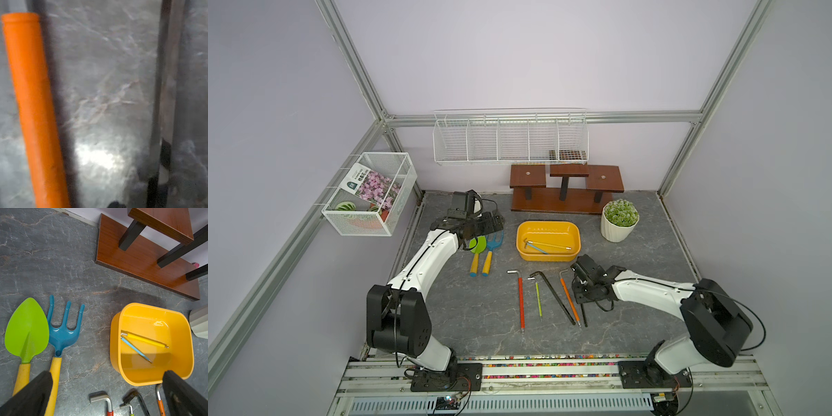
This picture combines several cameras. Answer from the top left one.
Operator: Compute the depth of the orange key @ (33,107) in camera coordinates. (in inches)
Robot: 3.9 inches.
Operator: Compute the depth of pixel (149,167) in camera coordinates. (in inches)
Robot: 3.9 inches.
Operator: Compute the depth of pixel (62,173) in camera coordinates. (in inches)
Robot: 4.3 inches.
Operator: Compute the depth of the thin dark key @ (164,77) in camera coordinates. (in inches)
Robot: 3.6 inches.
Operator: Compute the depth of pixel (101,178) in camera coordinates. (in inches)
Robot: 4.3 inches.
